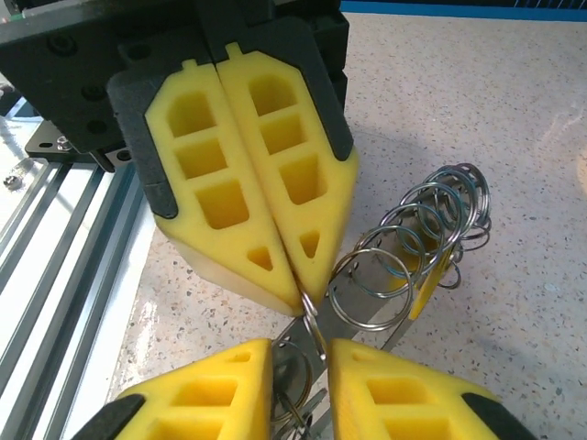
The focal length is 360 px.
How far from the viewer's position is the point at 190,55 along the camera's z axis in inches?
3.64

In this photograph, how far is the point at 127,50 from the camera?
0.09 meters

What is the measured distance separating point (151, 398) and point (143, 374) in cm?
15.8

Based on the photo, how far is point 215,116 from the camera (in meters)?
0.09

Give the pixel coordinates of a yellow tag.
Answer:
[428, 284]

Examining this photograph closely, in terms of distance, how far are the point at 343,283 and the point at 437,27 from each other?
527 millimetres

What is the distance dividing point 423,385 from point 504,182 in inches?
11.78

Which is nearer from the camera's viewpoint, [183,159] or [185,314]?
[183,159]

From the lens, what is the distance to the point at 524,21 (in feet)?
1.76

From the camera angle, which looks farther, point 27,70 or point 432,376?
point 27,70

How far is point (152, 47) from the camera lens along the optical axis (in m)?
0.09

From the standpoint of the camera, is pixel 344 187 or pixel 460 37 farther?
pixel 460 37

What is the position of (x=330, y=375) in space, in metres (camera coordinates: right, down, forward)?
(0.008, 0.036, 0.085)

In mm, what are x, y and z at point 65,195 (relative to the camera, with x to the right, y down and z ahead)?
(-181, -22, 281)

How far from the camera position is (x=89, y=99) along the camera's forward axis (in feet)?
0.34

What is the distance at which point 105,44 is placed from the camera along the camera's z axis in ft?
0.31

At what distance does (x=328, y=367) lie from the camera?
0.09 meters

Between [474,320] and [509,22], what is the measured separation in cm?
51.6
